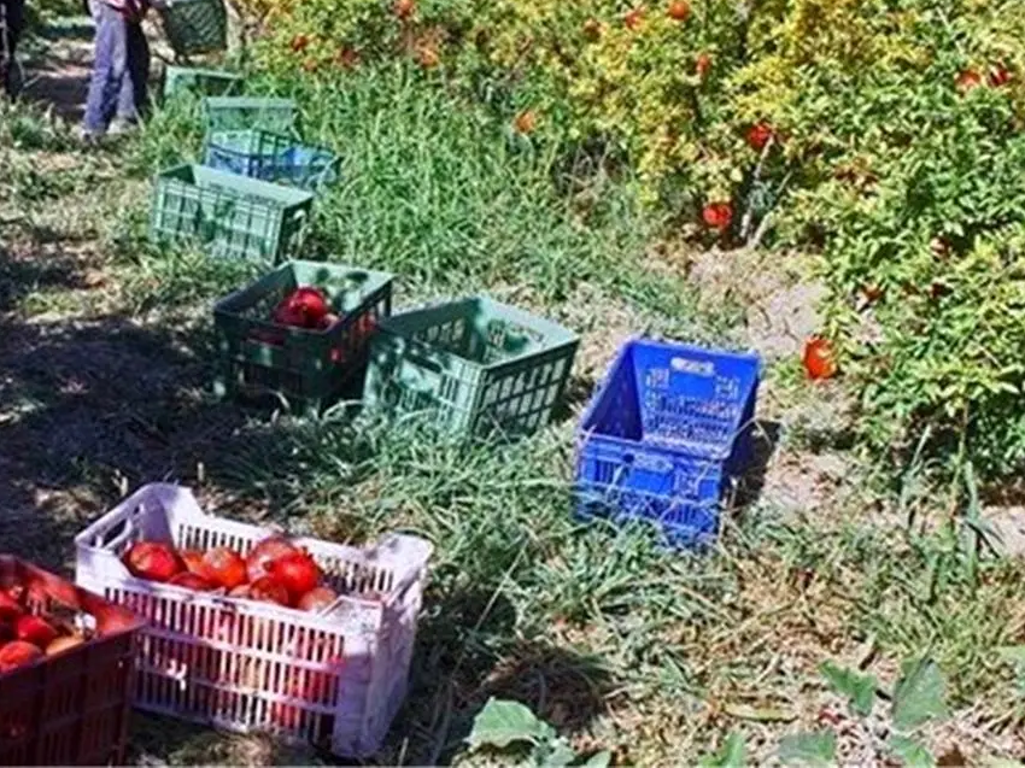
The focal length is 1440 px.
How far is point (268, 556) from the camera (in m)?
2.85
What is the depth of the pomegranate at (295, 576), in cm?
279.3
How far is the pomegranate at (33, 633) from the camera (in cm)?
241.2
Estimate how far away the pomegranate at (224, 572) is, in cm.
283.4
